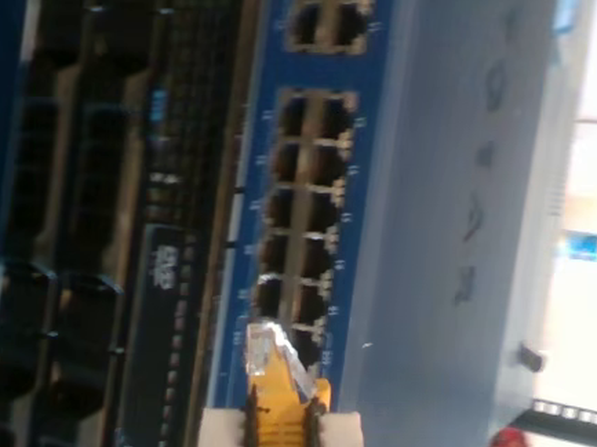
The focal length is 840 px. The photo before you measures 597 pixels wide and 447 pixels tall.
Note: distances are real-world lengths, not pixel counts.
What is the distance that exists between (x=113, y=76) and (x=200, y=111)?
3.6 cm

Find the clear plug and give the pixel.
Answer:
(264, 351)

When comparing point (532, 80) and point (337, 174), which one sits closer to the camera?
point (337, 174)

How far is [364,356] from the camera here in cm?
26.5

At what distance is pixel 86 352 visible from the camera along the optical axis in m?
0.28

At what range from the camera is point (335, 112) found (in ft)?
0.84

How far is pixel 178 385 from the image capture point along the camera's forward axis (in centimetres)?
26.5

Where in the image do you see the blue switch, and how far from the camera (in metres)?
(415, 196), 0.288 metres

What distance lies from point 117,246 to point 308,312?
6.6 cm

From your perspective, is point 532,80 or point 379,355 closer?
point 379,355

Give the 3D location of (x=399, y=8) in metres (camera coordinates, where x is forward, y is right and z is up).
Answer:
(0.250, 0.030, 0.063)

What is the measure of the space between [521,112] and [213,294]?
209mm

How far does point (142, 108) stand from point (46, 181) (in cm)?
4.4

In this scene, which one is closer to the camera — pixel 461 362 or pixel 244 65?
pixel 244 65

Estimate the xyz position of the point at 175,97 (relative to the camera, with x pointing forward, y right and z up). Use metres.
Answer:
(0.268, -0.039, 0.040)

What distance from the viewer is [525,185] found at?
1.430 ft

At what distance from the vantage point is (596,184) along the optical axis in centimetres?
422.2

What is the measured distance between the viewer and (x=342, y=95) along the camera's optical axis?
255mm

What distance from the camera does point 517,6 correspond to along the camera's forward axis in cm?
36.8
